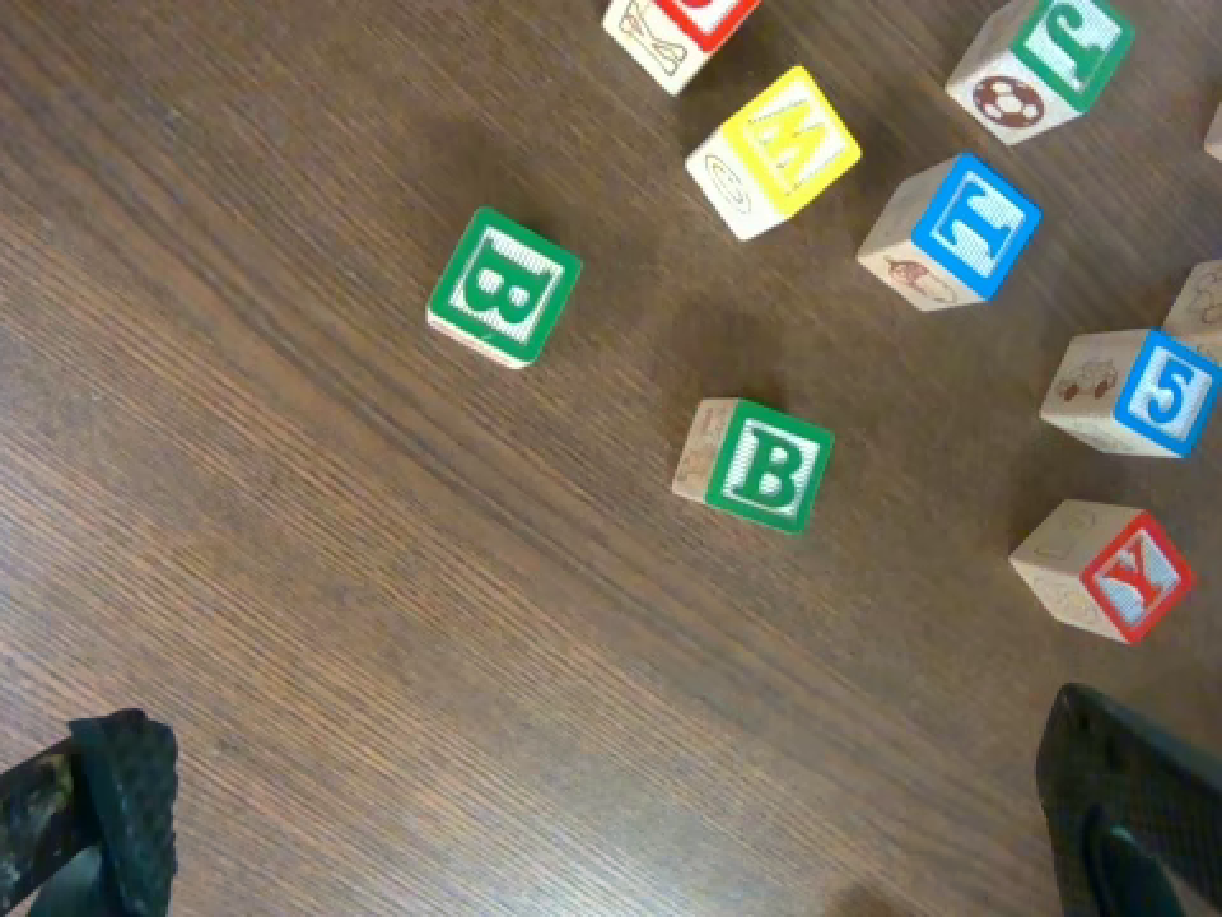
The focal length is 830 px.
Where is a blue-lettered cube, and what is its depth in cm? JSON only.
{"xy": [1131, 398], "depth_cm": 23.8}
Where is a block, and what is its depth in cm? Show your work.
Pixel: (780, 151)
Edges: (712, 206), (832, 110)
Span in the image = √((832 - 712)² + (206 - 110)²) = 154 px
Real span ≈ 4.0 cm
Depth = focal length × real span / span in the image = 830 × 4.0 / 154 = 21.6 cm
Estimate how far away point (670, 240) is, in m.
0.244
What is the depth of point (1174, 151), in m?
0.272
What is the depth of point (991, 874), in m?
0.275
